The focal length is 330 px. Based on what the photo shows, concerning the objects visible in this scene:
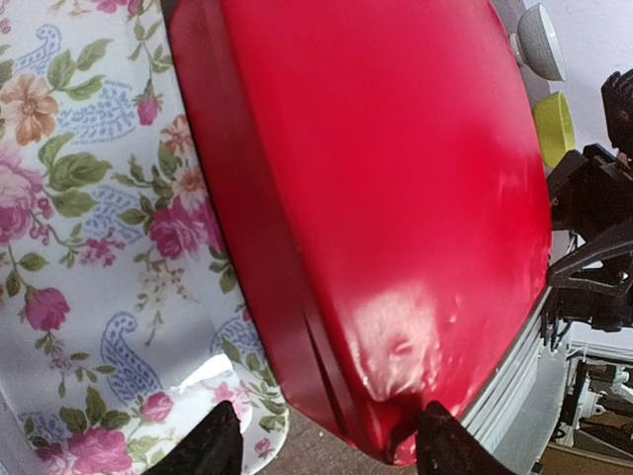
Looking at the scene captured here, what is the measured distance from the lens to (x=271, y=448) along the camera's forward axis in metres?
0.121

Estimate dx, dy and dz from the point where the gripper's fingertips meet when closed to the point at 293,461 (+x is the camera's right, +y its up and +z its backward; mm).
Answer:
(-18, -59, -56)

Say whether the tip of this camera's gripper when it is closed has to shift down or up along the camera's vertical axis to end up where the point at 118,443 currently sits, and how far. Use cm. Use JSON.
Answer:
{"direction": "down", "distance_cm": 2.1}

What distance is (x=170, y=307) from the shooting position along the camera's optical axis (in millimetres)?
109

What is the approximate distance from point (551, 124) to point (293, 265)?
0.402m

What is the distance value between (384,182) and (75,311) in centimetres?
10.4

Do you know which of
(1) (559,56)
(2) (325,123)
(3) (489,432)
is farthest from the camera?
(1) (559,56)

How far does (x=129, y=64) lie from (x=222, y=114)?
0.054 metres

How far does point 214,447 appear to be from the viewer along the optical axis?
0.234 ft

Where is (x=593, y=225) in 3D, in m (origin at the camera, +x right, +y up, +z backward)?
(0.208, 0.017, -0.200)

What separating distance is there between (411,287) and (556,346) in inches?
23.35

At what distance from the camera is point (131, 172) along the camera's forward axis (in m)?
0.098

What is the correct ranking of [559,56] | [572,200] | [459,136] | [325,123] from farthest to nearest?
[559,56] > [572,200] > [459,136] > [325,123]

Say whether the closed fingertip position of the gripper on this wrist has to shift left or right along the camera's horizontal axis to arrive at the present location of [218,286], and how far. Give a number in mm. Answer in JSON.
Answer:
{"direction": "left", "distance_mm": 39}

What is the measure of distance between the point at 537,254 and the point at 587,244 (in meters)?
0.045

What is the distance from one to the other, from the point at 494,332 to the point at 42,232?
0.166 m

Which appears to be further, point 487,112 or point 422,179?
point 487,112

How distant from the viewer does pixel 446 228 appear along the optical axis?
9.7cm

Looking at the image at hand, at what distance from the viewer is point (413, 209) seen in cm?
8.9

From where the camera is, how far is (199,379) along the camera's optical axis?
0.115 meters

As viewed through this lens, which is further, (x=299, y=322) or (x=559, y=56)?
(x=559, y=56)

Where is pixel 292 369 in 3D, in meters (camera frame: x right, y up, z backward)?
(-0.011, -0.041, -0.105)

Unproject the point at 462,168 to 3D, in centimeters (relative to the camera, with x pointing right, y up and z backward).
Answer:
(4.6, 2.6, -10.4)

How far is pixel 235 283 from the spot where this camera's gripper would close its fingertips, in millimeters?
54

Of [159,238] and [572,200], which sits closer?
[159,238]

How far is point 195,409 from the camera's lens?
0.374ft

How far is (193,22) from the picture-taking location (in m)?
0.076
